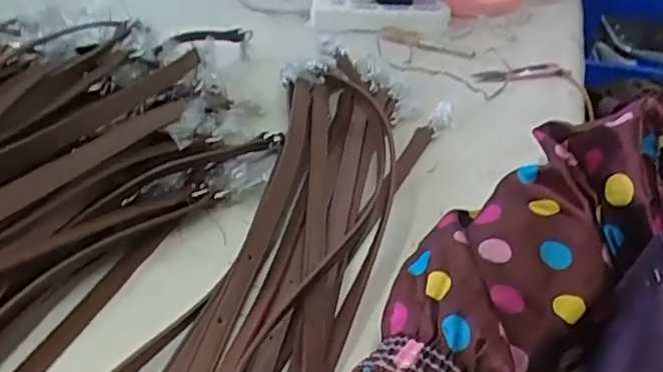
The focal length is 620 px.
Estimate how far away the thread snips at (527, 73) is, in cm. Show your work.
Edge pixels: (472, 77), (568, 70)
Physical size ≈ 10.8 cm
Size in pixels = √((568 - 472)² + (77 - 70)²) = 96 px
Depth = focal length × physical size / size in pixels = 620 × 10.8 / 96 = 69.8 cm
